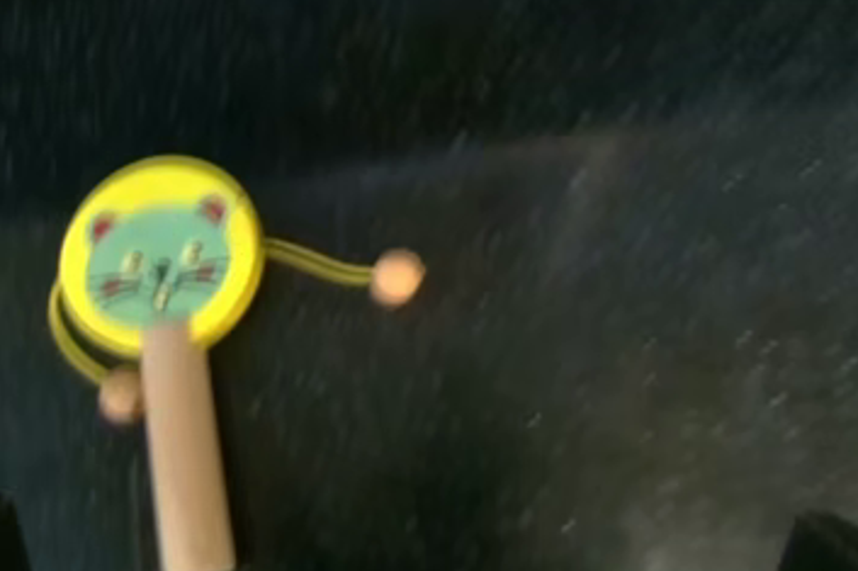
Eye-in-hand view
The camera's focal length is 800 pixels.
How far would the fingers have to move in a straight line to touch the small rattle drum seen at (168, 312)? 117 mm
